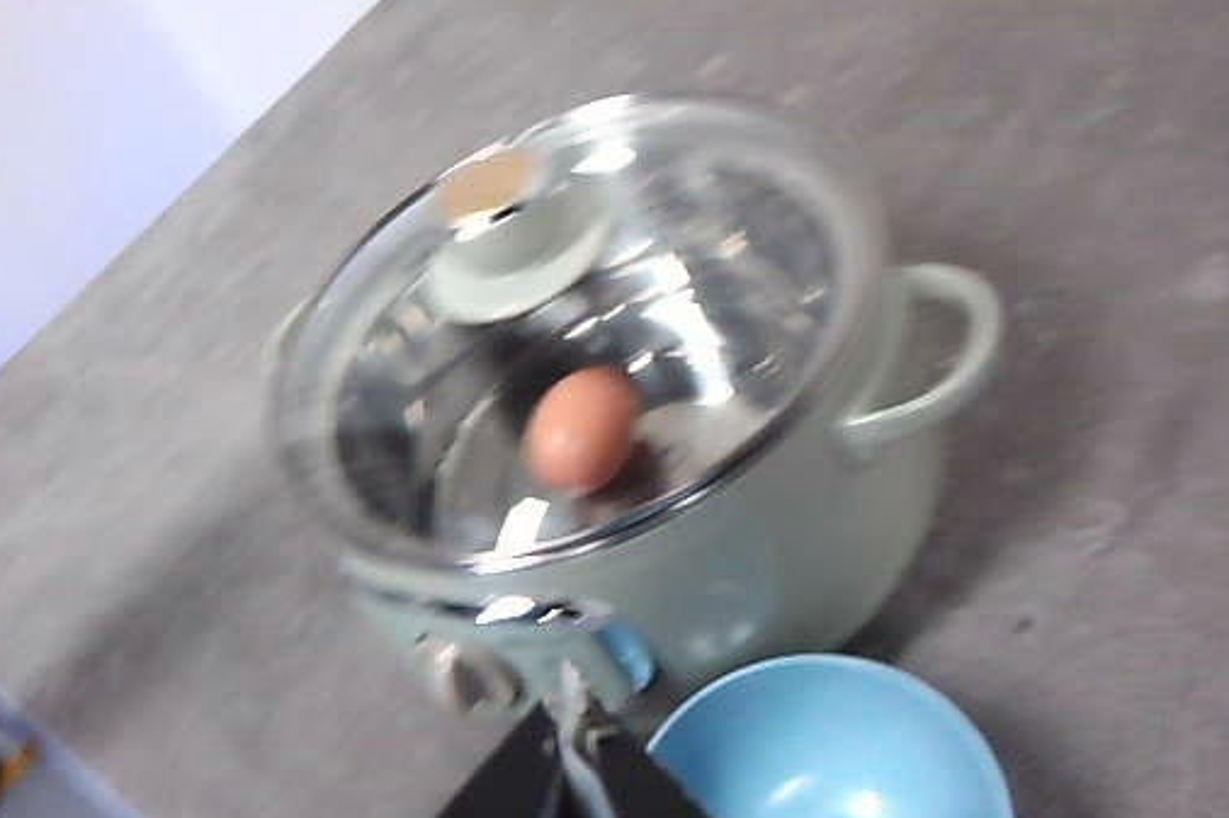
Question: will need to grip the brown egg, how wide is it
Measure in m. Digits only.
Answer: 0.055

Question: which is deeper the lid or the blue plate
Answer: lid

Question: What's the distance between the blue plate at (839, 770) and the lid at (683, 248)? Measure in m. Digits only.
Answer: 0.226

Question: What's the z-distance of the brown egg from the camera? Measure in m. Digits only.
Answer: 0.436

